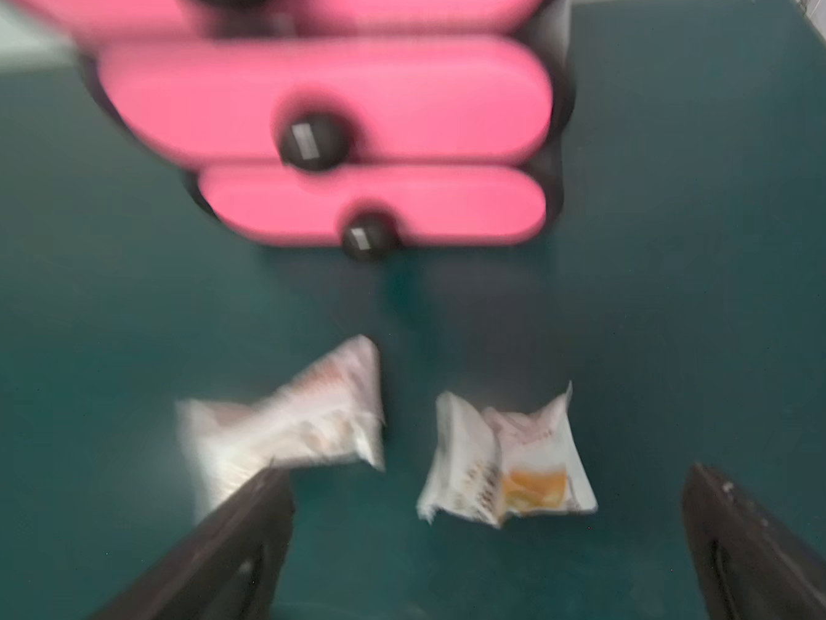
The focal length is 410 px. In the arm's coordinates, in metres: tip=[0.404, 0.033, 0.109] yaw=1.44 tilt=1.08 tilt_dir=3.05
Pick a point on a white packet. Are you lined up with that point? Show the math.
White packet: pixel (506, 462)
Where the gripper would land if lowered straight down: (490, 535)
Error right in the picture ~ 0.007 m
Error up in the picture ~ 0.023 m
Picture right, in the arm's axes = (cos(yaw), sin(yaw)) = (cos(1.44), sin(1.44)) = (0.130, 0.991)
Picture up, in the arm's axes = (-sin(yaw), cos(yaw)) = (-0.991, 0.130)
Move = error right * picture right + error up * picture up = 0.007 * (0.130, 0.991) + 0.023 * (-0.991, 0.130) = (-0.022, 0.010) m
Target = tip + move = (0.404, 0.033) + (-0.022, 0.010) = (0.382, 0.043) m
Length of the move = sqrt((-0.022)**2 + 0.010**2) = 0.024 m
Lined up (within 0.02 m)? 0.024 >= 0.02, so no
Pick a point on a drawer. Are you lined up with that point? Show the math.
Drawer: pixel (324, 98)
Where the gripper would land if lowered straight down: (490, 535)
Error right in the picture ~ -0.061 m
Error up in the picture ~ 0.131 m
Picture right, in the arm's axes = (cos(yaw), sin(yaw)) = (cos(1.44), sin(1.44)) = (0.130, 0.991)
Picture up, in the arm's axes = (-sin(yaw), cos(yaw)) = (-0.991, 0.130)
Move = error right * picture right + error up * picture up = -0.061 * (0.130, 0.991) + 0.131 * (-0.991, 0.130) = (-0.138, -0.043) m
Target = tip + move = (0.404, 0.033) + (-0.138, -0.043) = (0.266, -0.010) m
Length of the move = sqrt((-0.138)**2 + (-0.043)**2) = 0.145 m
Lined up (within 0.02 m)? 0.145 >= 0.02, so no
